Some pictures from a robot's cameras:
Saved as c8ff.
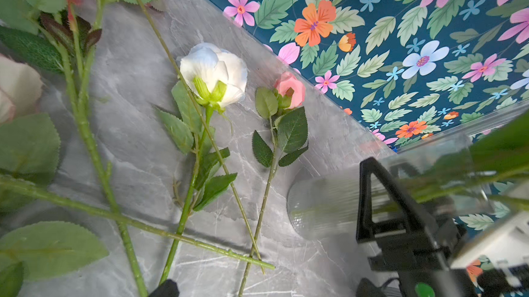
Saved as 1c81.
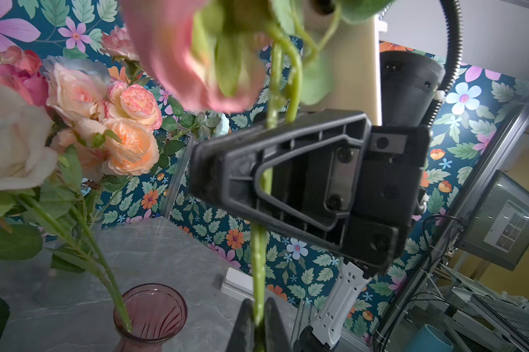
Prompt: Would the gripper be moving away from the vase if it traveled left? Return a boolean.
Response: False

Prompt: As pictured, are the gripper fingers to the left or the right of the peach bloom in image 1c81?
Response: Right

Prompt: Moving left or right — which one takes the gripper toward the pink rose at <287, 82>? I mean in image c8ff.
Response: Right

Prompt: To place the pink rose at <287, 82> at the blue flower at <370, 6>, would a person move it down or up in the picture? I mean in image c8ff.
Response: Up

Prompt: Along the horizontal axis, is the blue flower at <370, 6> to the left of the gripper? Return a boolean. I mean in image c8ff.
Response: False

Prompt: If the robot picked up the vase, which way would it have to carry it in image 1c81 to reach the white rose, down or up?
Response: Up

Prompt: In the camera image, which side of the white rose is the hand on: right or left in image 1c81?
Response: Right

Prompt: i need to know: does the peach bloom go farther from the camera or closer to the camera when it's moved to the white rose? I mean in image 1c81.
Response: Closer

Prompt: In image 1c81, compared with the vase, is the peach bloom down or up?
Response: Up

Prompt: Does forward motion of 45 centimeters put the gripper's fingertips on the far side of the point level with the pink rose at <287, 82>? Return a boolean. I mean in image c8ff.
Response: True

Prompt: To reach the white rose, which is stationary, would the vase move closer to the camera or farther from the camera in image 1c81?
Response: Closer

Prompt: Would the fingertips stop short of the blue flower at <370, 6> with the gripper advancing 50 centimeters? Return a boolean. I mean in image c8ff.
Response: False

